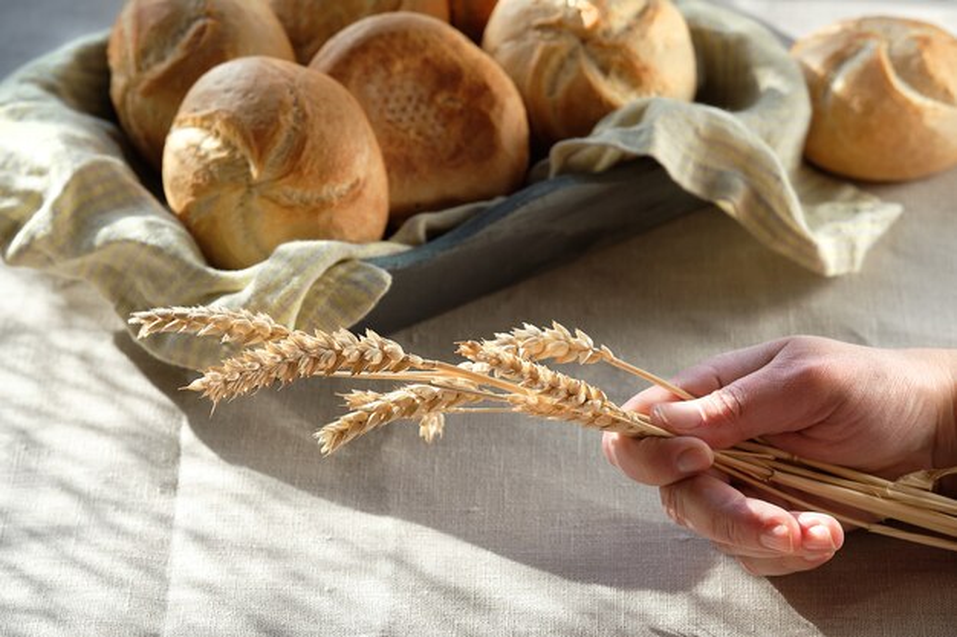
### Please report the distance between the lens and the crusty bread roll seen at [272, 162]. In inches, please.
30.0 in

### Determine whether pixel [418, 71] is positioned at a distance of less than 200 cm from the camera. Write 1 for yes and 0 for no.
1

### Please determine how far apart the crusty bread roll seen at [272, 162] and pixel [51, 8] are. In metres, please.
0.381 m

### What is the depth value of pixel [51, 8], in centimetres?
108.1 cm

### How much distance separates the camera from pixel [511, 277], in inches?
32.6 in

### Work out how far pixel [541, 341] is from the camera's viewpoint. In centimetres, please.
55.1 cm

